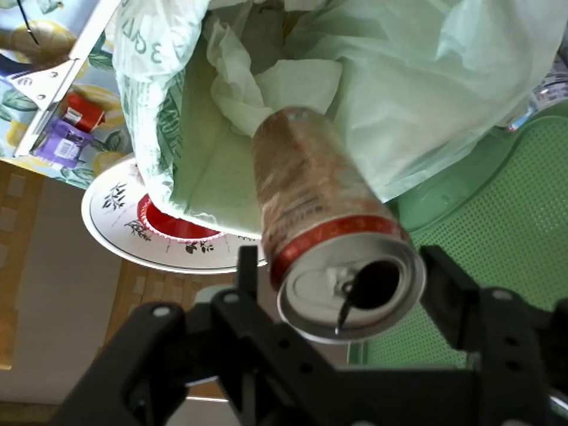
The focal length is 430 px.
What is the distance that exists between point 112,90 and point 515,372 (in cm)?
51.6

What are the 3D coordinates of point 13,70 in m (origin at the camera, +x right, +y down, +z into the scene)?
(-0.278, -0.147, 0.433)

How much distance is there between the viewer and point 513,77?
23.7 cm

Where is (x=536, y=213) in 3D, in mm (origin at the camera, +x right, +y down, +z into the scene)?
(145, 0, 257)

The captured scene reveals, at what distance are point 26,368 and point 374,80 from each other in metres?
1.195

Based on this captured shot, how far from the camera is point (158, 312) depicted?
0.111 metres

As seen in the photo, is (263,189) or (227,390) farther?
(263,189)

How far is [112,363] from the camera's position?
9.3 cm

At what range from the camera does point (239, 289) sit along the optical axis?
12.7 cm

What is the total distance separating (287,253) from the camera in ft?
0.517

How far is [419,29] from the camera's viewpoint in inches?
10.98

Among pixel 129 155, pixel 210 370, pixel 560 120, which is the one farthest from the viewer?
pixel 129 155

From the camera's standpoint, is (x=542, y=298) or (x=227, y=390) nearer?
(x=227, y=390)

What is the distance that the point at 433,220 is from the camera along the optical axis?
0.319 meters

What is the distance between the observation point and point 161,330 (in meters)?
0.104

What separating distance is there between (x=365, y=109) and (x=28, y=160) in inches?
18.95
